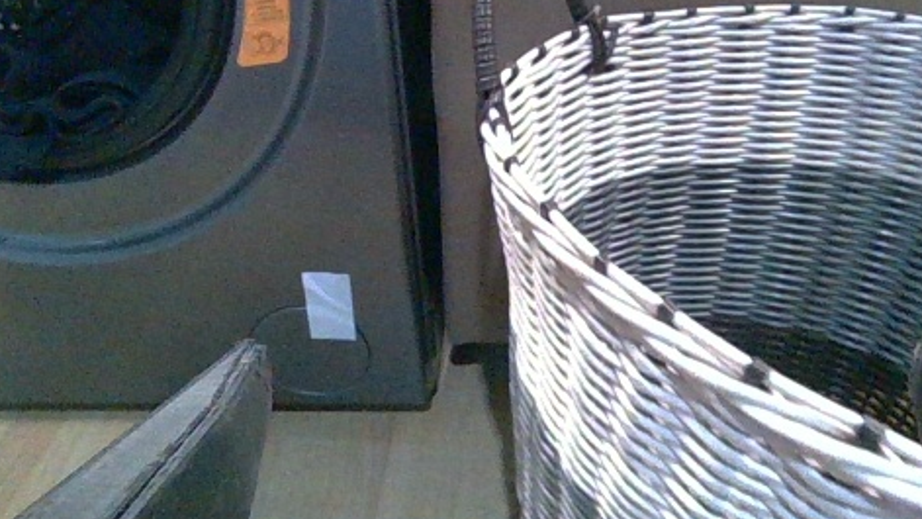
Camera-to-woven basket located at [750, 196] range, in inches?
20.3 inches
What left-right shift would put the TCP in line with the woven basket, in inches?
right: 5.9 inches
